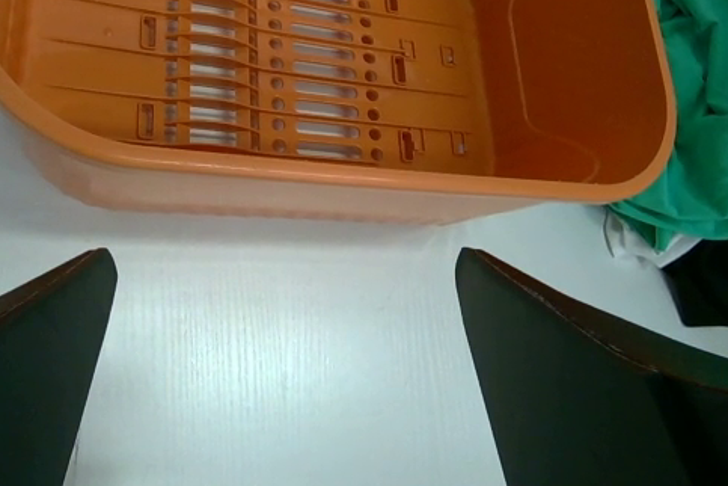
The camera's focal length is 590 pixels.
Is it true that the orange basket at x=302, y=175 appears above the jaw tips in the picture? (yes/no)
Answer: Yes.
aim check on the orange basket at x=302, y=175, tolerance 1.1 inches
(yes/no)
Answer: No.
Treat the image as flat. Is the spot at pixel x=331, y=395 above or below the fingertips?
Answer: Below.
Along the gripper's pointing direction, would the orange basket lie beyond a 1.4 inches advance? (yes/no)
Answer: Yes.
